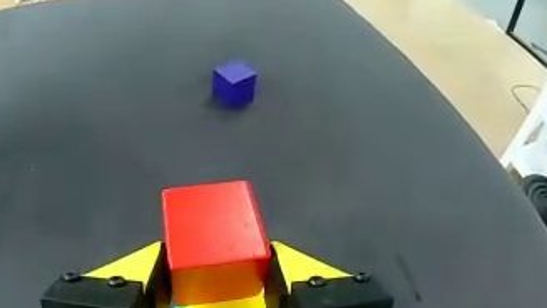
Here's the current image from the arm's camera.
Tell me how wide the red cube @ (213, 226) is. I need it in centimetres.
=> I'd say 2.9 centimetres.
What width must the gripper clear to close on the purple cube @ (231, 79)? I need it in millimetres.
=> Around 39 millimetres across.
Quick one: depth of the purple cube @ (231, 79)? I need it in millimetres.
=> That's 322 millimetres.
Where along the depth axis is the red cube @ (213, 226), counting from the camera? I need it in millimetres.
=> Looks like 99 millimetres.
